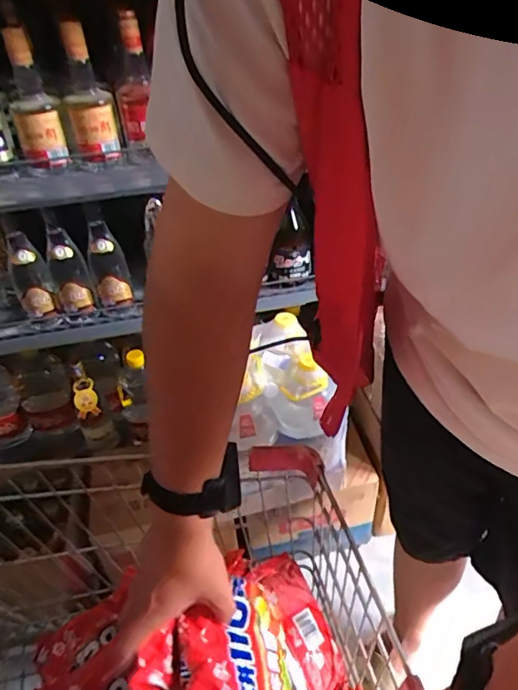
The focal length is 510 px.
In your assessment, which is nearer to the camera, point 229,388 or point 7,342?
point 229,388

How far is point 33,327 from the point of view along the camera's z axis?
105.2 centimetres

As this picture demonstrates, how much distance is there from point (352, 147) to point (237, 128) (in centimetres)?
7.1

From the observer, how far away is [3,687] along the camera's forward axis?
26.58 inches

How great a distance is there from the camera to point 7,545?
0.979 metres

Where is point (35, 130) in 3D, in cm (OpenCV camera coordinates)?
(-36.8, -35.3, 83.7)

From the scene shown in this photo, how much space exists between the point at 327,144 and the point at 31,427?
1.288 metres

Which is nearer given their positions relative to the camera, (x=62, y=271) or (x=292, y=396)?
(x=292, y=396)

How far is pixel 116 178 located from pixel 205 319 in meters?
0.651

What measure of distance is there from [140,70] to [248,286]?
0.593m

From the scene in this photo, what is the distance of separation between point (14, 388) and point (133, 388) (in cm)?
35.2

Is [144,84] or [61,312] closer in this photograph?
[144,84]

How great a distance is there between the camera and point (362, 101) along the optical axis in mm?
264

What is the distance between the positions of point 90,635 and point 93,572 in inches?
16.74

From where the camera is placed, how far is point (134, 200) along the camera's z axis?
0.988 m

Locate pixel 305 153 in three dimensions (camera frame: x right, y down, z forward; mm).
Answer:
(29, -122, 322)

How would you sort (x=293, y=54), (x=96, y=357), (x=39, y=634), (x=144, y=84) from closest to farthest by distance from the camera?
1. (x=293, y=54)
2. (x=39, y=634)
3. (x=144, y=84)
4. (x=96, y=357)

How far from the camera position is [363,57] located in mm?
247

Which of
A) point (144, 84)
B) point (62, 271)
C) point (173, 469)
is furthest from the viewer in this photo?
point (62, 271)

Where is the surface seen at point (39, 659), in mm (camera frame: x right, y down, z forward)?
(-275, 395, 638)

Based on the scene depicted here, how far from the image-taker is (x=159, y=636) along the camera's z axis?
1.608ft

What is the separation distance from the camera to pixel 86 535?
3.491 feet

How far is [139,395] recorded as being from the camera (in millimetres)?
1212
